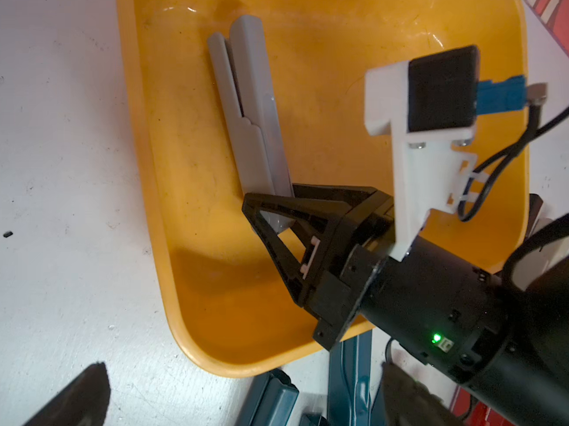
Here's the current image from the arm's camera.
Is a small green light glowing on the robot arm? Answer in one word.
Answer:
Yes
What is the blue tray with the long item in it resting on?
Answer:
A pale surface, but the tray is yellow-orange.
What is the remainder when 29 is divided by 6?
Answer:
The remainder is 5, because 6 times 4 is 24.
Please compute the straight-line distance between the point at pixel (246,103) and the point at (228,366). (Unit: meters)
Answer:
0.161 m
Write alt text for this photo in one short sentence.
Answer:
A black robot gripper reaches for a long grey object in a yellow-orange tray.
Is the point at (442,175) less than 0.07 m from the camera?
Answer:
nope
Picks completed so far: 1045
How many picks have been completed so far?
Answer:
1045 picks
